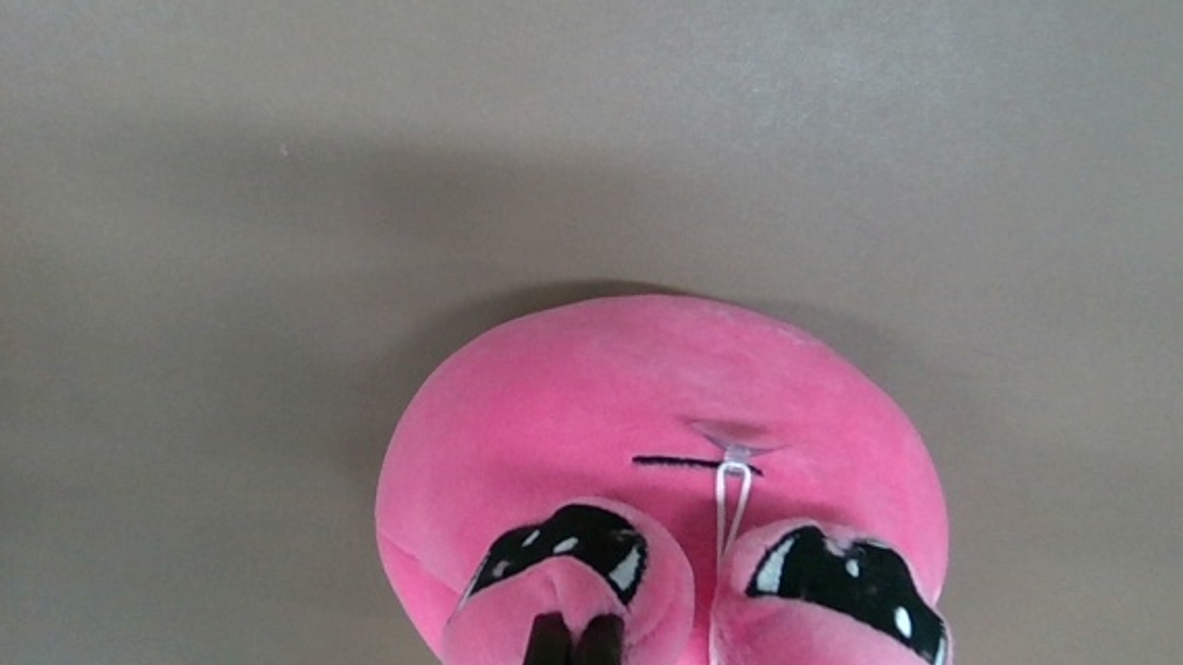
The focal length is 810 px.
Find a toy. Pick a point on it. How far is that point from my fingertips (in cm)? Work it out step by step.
Where the fingertips would meet: at (578, 659), depth ≈ 16.4 cm
Toy: at (664, 462), depth ≈ 22.4 cm
Forward = object depth - fingertip depth = 22.4 - 16.4 = 6.0 cm
Right of the fingertips ≈ 2.0 cm
Down from the fingertips ≈ -3.3 cm
Straight-line distance = √(forward² + right² + down²) = √(6.0² + 2.0² + (-3.3)²) = 7.1 cm
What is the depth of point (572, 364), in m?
0.243
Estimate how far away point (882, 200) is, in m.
0.304
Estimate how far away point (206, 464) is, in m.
0.341
